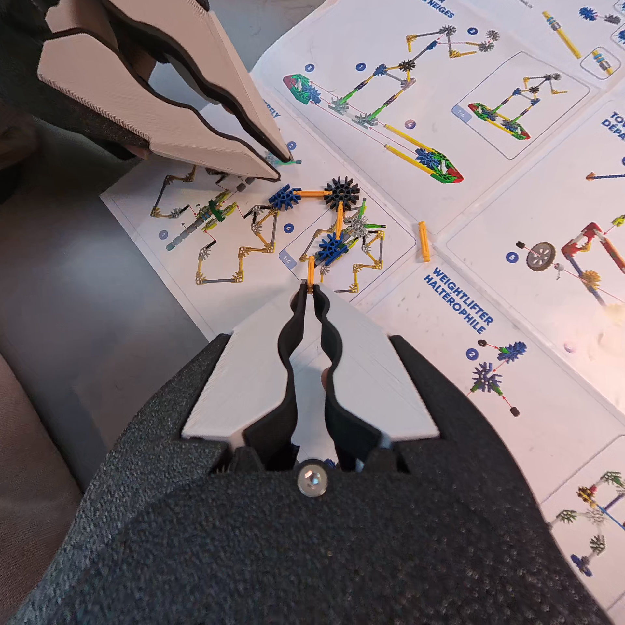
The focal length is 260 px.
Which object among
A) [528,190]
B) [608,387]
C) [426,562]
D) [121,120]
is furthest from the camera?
[528,190]

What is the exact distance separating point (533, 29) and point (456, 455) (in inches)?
10.83

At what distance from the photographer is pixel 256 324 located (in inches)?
4.00

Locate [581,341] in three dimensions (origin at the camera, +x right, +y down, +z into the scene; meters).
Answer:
(0.146, 0.016, 0.142)

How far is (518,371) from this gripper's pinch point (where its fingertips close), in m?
0.123

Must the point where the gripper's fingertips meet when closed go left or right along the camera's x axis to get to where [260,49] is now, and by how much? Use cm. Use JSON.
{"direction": "left", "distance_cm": 3.9}

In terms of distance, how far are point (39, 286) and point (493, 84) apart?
33.8 cm

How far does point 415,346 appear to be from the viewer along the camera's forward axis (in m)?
0.152

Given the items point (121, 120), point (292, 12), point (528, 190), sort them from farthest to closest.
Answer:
point (292, 12), point (528, 190), point (121, 120)

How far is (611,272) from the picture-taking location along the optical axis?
0.146 meters

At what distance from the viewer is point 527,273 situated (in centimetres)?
15.1

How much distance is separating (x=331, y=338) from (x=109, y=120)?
0.135 metres

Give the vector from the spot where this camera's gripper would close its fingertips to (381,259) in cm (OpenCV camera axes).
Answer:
(4.3, -1.8, 0.9)

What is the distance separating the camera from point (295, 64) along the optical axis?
0.627 ft

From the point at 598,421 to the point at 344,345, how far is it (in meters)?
0.150

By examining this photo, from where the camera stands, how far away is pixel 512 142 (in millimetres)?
164

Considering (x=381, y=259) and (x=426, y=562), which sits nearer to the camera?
(x=426, y=562)

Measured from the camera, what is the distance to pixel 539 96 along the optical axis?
167mm

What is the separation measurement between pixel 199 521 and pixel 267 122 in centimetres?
16.4

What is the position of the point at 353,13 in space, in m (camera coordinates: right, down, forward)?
(0.030, -0.221, 0.193)

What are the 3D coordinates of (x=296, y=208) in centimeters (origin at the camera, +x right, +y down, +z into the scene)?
(-1.1, -6.9, 17.4)

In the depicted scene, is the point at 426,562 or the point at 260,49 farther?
the point at 260,49

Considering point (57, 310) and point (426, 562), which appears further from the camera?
point (57, 310)

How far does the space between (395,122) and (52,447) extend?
11.72 inches

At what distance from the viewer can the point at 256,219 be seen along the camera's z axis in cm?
17.6

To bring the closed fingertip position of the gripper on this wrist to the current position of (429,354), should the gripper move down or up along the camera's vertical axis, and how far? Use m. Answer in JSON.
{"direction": "down", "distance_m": 0.038}

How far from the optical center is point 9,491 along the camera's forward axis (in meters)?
0.131
